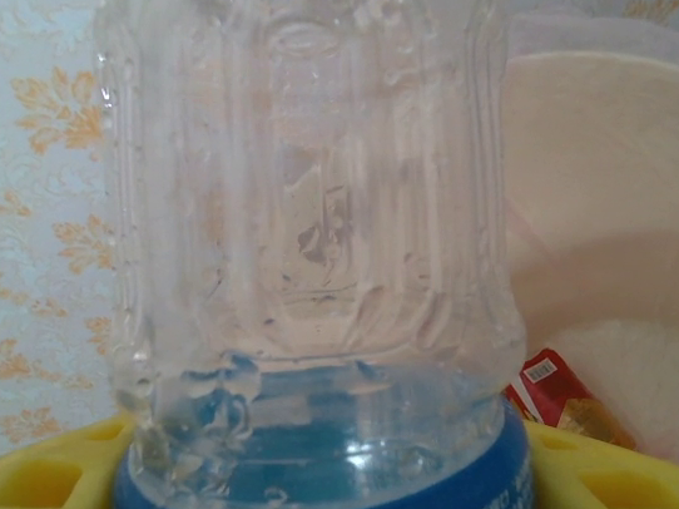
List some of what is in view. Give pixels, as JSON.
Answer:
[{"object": "clear bottle", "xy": [308, 236]}]

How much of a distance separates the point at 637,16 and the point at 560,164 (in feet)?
0.507

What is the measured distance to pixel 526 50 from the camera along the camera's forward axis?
0.684 ft

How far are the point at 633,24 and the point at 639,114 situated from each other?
0.035m

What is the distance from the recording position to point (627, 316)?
39.6 cm

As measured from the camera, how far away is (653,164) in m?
0.218

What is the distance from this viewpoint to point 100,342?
39.1 centimetres

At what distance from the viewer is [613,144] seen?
22.7 centimetres

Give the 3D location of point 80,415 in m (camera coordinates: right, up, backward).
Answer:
(-0.237, -0.148, -0.444)

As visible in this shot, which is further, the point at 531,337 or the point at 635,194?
the point at 531,337

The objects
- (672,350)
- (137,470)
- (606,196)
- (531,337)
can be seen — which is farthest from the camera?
(531,337)

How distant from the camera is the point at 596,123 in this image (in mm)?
221

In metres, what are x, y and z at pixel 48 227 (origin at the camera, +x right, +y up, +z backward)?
(-0.186, 0.017, -0.310)

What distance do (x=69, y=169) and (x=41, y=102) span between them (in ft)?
0.141

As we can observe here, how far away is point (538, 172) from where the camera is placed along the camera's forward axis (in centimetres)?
27.8

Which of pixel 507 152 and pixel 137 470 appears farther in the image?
pixel 507 152

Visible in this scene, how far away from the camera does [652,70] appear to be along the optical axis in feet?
0.559

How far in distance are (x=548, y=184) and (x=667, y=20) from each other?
170 mm
